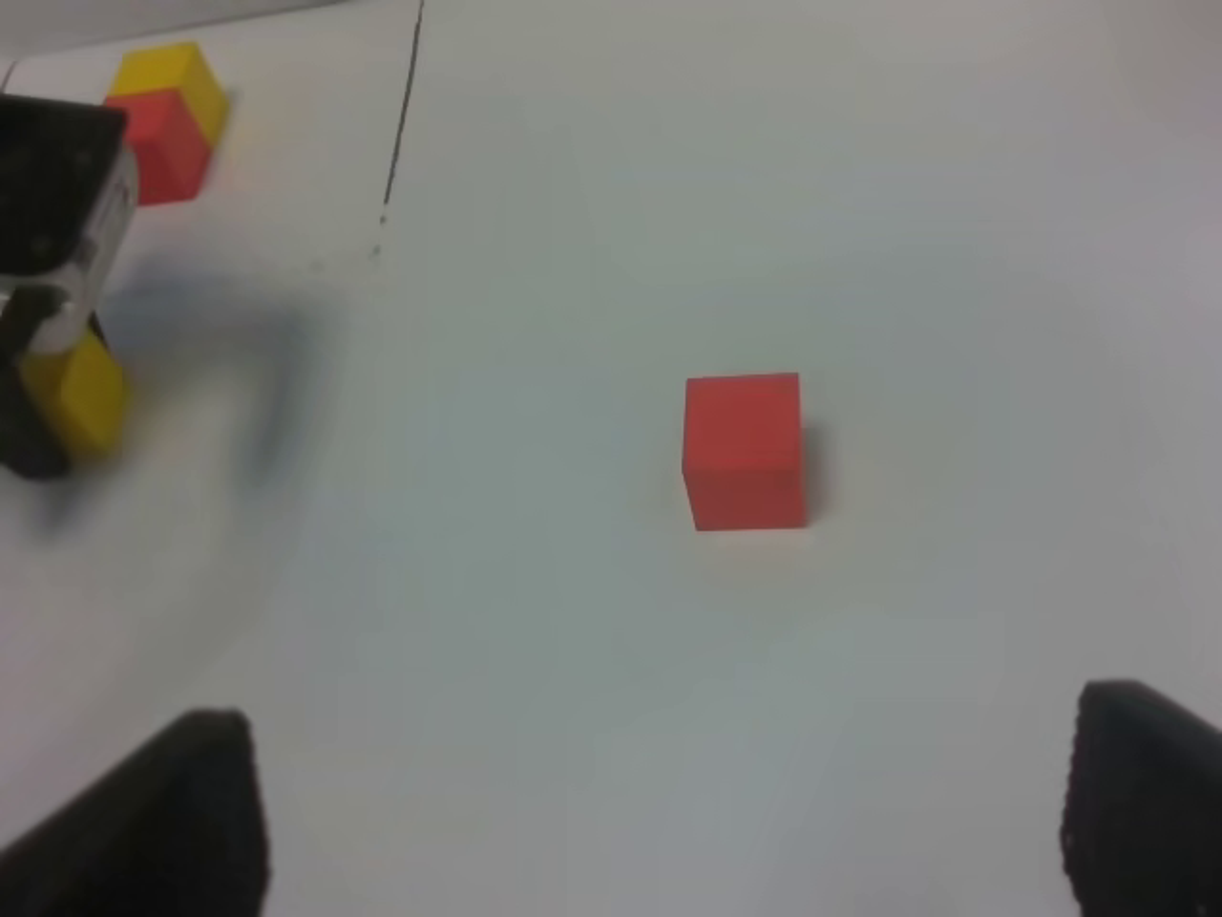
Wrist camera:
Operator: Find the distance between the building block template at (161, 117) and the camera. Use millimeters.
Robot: 577
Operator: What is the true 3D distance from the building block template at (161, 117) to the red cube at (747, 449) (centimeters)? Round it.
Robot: 36
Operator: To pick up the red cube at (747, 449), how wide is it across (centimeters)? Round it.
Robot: 4
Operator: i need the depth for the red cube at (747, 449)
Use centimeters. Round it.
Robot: 40
